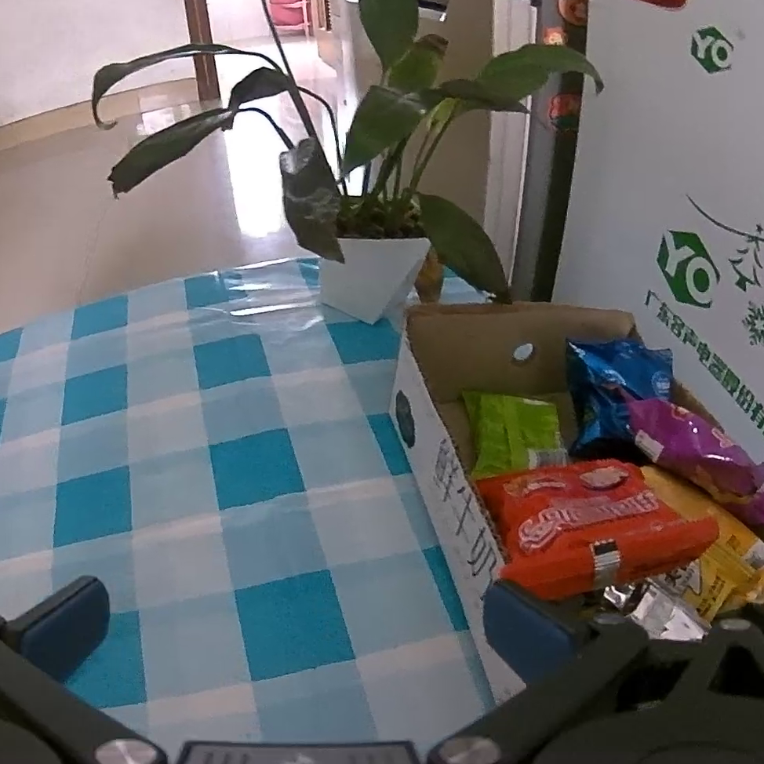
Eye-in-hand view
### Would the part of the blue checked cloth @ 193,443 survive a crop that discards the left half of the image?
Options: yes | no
no

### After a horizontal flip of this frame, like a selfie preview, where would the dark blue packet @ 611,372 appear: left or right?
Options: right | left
left

